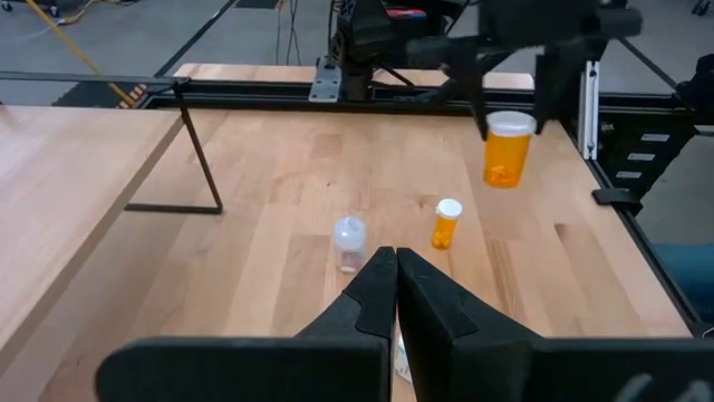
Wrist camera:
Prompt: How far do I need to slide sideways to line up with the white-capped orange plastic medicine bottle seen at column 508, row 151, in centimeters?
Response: right: 13.1

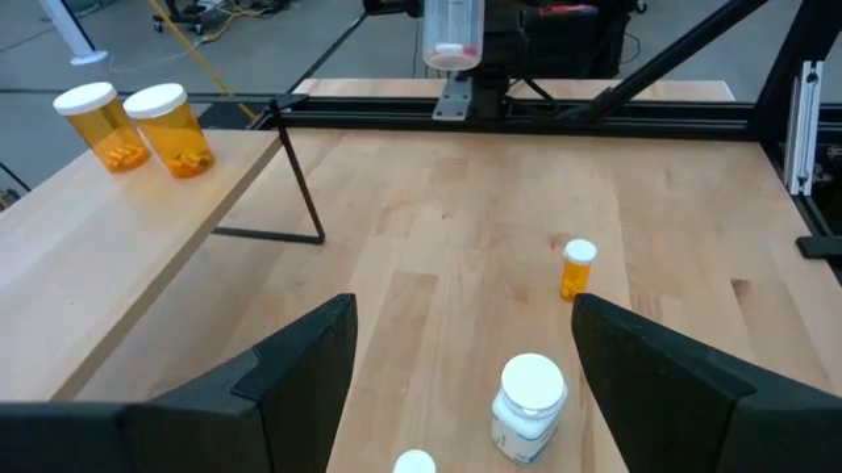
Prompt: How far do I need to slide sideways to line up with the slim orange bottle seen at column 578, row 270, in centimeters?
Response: right: 12.4

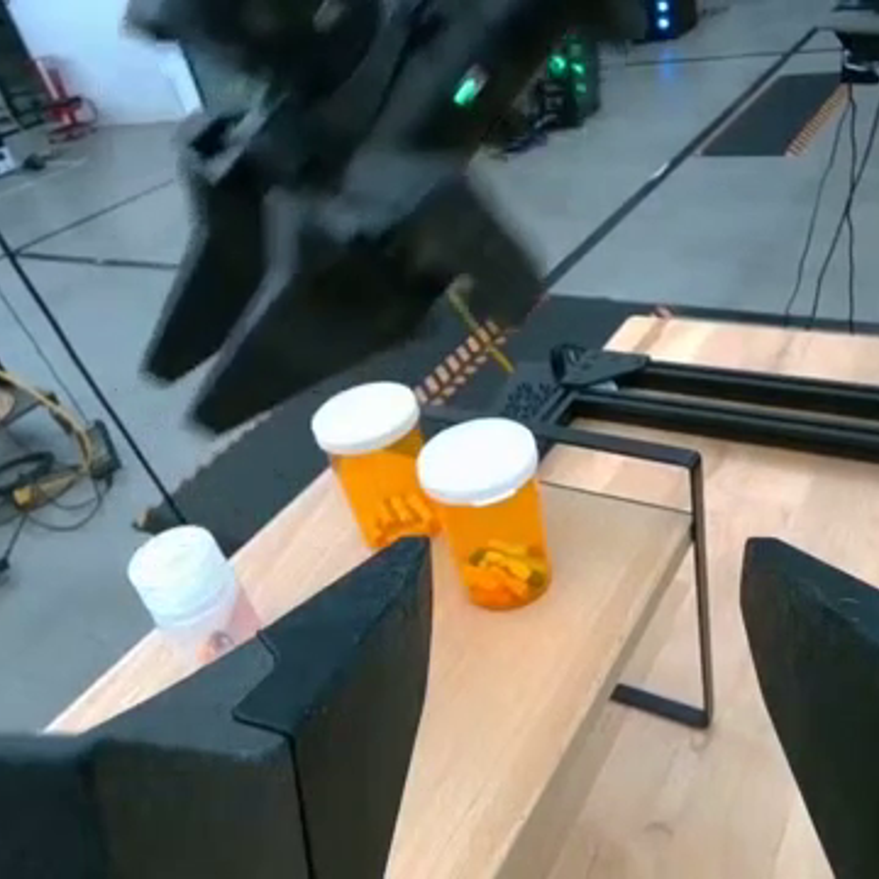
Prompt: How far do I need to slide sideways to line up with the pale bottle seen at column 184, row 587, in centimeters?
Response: left: 12.9

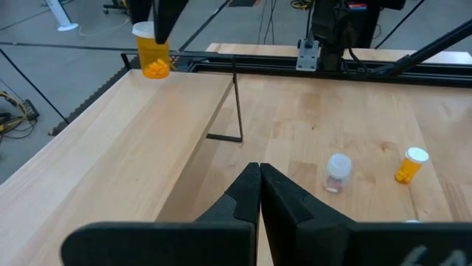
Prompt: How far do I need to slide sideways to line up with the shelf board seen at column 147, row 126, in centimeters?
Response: left: 12.7

